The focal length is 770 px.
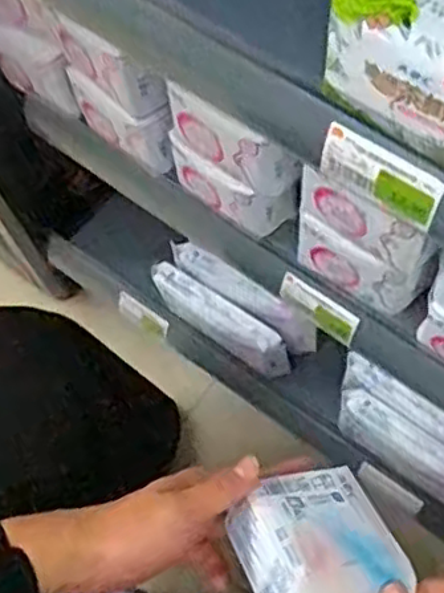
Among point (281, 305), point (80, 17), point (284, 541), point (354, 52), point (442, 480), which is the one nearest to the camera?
point (354, 52)

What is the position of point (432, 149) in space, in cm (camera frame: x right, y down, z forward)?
(11.8, -8.2, 42.2)

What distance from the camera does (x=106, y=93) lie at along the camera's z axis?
0.676 m

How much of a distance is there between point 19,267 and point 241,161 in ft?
2.222

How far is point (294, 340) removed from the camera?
88.2cm

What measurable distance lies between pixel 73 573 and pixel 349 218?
308 mm

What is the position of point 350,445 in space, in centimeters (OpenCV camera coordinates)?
(14.7, 16.9, 87.3)

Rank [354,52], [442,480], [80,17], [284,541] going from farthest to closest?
[442,480]
[80,17]
[284,541]
[354,52]

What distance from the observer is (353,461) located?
87.3 cm

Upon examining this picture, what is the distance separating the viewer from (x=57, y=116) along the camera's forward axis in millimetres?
787

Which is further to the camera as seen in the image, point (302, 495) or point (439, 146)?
point (302, 495)

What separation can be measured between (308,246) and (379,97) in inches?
9.00

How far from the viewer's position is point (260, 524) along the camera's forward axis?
1.563ft

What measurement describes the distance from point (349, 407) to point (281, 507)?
1.103 feet

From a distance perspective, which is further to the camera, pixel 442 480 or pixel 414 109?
pixel 442 480

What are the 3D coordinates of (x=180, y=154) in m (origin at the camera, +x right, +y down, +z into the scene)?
(-0.035, -0.123, 0.669)

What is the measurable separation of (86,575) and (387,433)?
0.411 metres

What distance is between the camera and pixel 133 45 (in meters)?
0.585

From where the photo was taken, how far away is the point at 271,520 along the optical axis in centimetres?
47.5

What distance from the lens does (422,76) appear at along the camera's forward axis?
384 mm

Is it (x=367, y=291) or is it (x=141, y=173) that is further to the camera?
(x=141, y=173)

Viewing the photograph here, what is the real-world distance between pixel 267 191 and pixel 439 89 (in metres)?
0.249

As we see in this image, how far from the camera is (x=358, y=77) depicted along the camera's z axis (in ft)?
1.376
